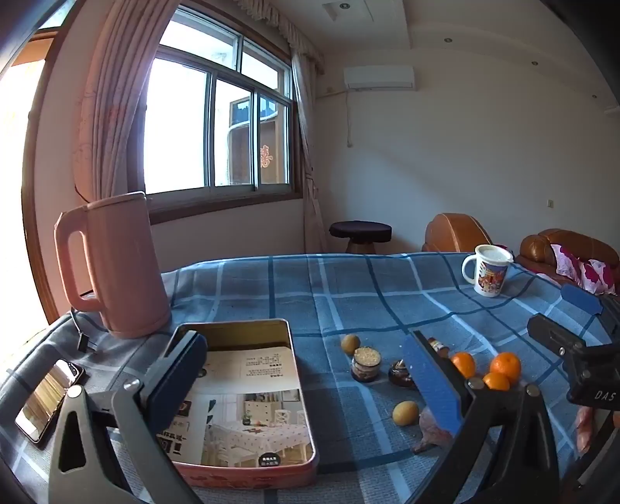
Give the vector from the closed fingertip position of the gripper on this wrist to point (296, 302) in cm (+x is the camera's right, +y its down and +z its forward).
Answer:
(-1.2, 3.1, 28.3)

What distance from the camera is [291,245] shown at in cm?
238.7

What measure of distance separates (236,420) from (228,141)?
177.7cm

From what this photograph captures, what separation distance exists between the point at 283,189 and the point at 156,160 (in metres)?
1.36

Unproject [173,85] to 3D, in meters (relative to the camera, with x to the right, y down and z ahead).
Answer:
(-0.776, -1.077, 0.949)

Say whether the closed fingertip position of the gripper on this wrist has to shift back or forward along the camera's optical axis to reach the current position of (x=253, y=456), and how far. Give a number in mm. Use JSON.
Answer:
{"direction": "forward", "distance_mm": 24}

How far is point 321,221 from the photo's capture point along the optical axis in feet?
8.40

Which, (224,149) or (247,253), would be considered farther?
(247,253)

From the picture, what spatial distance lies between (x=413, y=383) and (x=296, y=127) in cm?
251.6

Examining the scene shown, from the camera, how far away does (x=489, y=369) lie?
208 millimetres

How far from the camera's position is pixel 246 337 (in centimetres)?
29.9

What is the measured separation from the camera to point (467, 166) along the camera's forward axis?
1.88 meters

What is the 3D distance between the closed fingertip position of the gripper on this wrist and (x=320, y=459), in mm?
137

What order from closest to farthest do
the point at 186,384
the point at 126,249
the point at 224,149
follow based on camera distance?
the point at 186,384
the point at 126,249
the point at 224,149

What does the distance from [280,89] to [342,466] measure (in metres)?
2.81

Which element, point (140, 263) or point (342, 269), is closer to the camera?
point (140, 263)

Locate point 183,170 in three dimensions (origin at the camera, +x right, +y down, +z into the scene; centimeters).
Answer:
(-72.5, -57.3, 122.5)

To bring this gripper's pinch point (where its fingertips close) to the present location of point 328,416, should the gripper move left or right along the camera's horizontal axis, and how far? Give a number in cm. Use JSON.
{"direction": "right", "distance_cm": 2.5}

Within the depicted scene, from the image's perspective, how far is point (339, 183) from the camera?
2.55 meters

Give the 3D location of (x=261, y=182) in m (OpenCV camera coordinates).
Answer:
(-0.366, -0.727, 1.970)

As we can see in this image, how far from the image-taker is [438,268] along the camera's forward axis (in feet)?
1.62

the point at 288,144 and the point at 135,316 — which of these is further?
the point at 288,144

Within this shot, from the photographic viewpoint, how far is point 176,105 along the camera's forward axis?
102.4cm

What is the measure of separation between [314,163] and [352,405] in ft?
8.31

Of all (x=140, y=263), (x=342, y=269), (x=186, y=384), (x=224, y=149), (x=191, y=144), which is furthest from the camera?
(x=224, y=149)

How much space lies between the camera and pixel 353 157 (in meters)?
2.39

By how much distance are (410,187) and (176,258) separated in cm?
226.0
